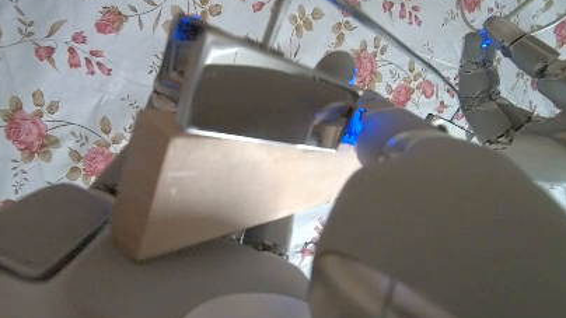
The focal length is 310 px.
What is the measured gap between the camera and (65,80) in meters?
0.415

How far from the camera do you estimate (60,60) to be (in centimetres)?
40.6

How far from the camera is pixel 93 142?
0.451 meters

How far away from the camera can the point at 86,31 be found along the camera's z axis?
41.3 centimetres

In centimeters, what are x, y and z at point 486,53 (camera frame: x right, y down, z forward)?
(18.1, -8.9, 32.4)

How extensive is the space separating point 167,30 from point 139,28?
4.2cm

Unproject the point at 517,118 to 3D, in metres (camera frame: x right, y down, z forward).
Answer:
(0.213, -0.035, 0.335)

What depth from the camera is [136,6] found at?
0.436 metres

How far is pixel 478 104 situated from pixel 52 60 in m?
0.529

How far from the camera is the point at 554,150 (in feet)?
0.977

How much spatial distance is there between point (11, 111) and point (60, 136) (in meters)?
0.071

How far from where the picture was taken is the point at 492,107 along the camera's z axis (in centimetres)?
33.9

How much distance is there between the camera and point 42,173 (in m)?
0.428

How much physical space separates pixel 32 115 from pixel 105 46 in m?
0.144

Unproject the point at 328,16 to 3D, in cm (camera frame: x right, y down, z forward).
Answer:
(7.5, -23.7, 58.4)

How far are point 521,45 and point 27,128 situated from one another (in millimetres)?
586

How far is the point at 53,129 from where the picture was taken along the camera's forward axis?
423mm
